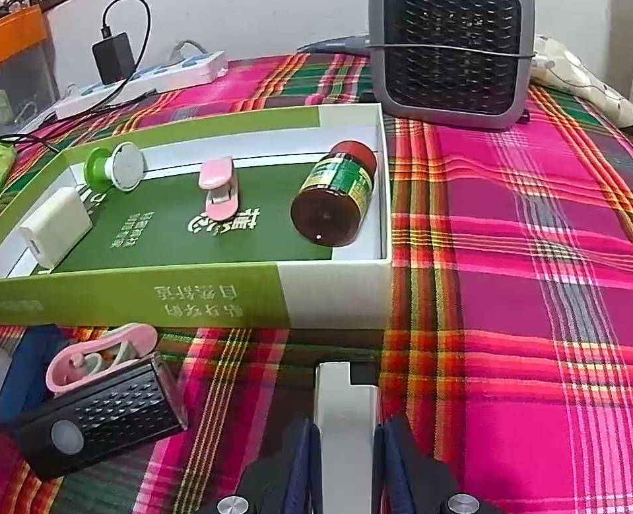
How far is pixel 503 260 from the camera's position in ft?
0.566

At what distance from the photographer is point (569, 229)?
0.187 metres

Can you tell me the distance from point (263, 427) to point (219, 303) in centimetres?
4.9

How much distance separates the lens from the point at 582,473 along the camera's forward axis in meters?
0.097

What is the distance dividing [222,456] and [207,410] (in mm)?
19

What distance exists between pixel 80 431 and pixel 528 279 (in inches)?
7.36

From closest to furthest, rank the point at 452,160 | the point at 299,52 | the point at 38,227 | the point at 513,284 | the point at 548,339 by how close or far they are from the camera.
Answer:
the point at 548,339
the point at 513,284
the point at 38,227
the point at 452,160
the point at 299,52

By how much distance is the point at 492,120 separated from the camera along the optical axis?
266 mm

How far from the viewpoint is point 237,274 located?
13.6 cm

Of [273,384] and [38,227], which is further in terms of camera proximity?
[38,227]

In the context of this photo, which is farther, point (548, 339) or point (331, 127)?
point (331, 127)

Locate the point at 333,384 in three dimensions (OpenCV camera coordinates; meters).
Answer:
(0.005, 0.039, 0.122)

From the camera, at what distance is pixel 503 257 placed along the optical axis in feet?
0.571

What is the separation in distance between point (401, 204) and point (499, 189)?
0.202 feet

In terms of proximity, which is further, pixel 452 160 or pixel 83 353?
pixel 452 160

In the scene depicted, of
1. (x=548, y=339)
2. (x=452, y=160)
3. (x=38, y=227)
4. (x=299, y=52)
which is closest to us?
(x=548, y=339)

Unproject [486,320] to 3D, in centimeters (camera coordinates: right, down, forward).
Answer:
(6.7, 2.3, 14.8)

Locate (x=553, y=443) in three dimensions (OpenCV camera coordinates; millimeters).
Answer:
(78, 59, 107)

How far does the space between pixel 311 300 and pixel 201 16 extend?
633 millimetres

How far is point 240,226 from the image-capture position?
8.18 inches

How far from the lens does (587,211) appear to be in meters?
0.200

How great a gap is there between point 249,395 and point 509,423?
0.297ft

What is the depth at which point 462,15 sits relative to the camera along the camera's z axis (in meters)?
0.225
